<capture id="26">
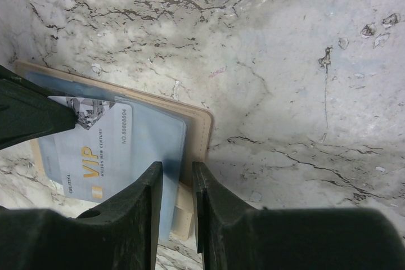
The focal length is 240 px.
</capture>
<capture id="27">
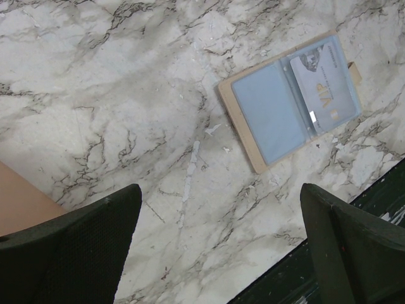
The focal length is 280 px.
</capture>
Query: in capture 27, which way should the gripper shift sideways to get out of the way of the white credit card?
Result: left
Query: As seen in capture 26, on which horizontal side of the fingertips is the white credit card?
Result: left
